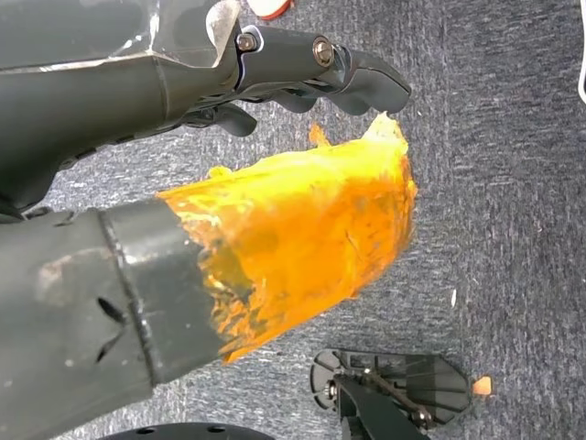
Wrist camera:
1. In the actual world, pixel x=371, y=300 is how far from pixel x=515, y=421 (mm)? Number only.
244
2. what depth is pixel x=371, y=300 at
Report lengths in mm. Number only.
613
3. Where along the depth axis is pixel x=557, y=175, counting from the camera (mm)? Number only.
527
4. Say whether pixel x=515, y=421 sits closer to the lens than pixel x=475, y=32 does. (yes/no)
yes
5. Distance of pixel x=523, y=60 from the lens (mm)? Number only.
565
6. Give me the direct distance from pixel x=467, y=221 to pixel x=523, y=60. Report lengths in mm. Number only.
247
